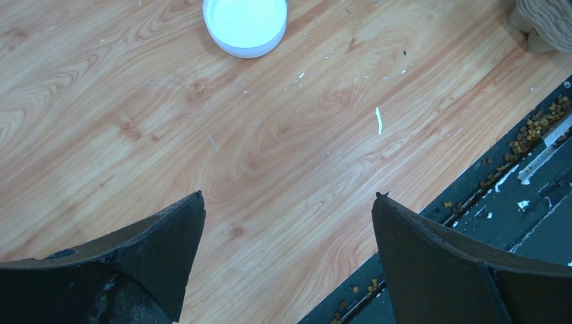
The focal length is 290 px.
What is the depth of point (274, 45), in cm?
34.1
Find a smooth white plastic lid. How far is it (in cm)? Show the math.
Position in the image: (245, 23)
Endpoints: (208, 29), (285, 29)
Apparent span = 285 - 208 = 77 px
Physical span: about 8.6 cm
Distance from the camera = focal length * physical span / apparent span = 290 * 8.6 / 77 = 32.4 cm
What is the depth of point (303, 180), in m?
0.332
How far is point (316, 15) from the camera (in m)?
0.364
